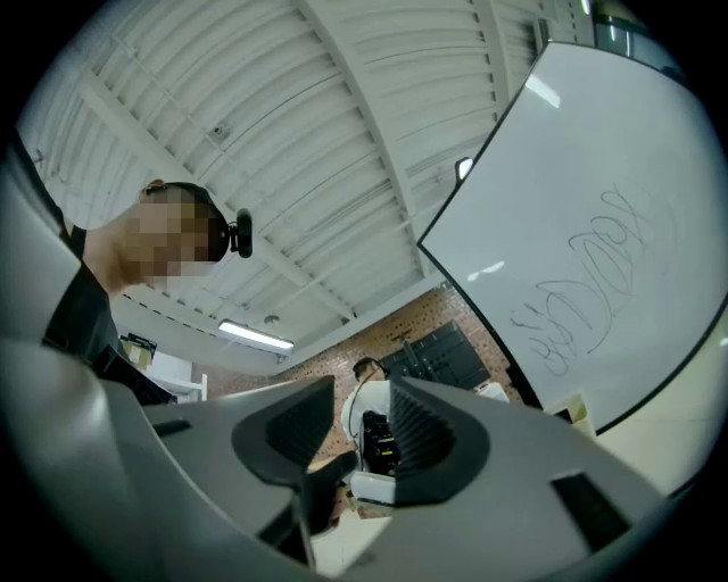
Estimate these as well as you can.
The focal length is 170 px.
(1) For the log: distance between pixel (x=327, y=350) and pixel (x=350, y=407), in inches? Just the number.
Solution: 91
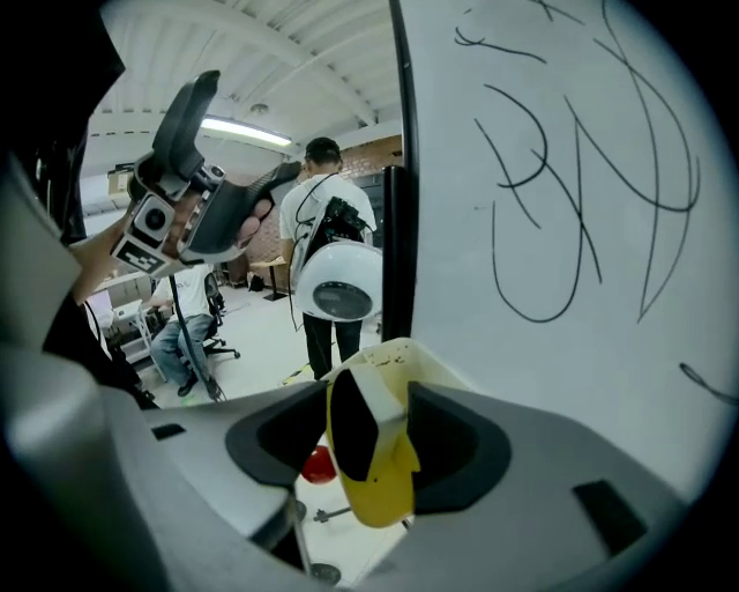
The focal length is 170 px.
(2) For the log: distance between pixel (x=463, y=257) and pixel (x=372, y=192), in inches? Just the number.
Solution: 66
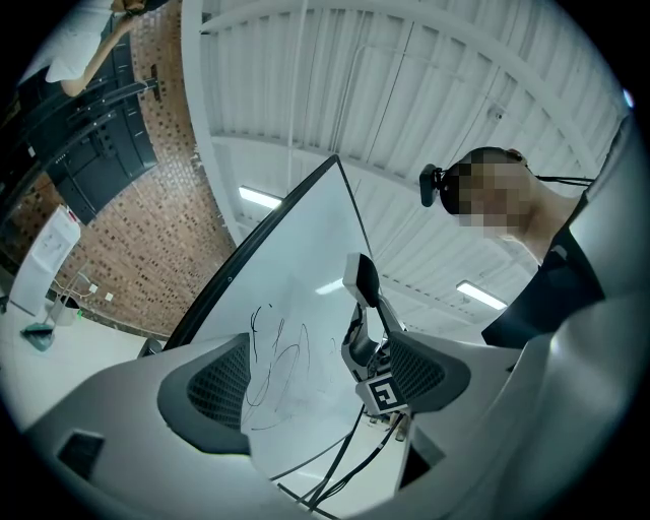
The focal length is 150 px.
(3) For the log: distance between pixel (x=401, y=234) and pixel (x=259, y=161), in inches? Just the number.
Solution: 86
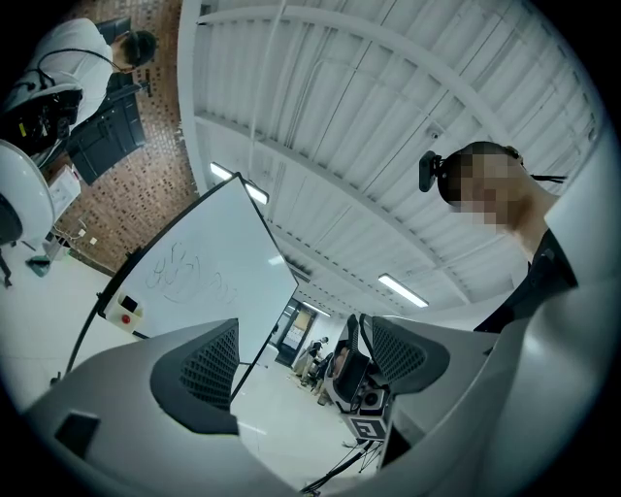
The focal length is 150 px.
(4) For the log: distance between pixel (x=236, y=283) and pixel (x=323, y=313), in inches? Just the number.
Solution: 219
